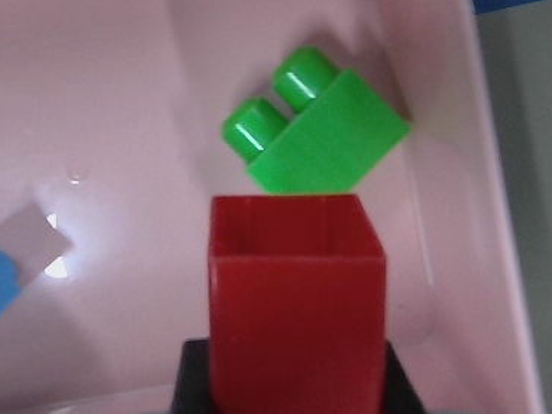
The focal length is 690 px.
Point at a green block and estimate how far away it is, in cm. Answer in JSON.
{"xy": [343, 128], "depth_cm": 28.9}
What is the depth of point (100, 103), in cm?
32.2
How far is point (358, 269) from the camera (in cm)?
12.0
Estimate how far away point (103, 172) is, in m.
0.324
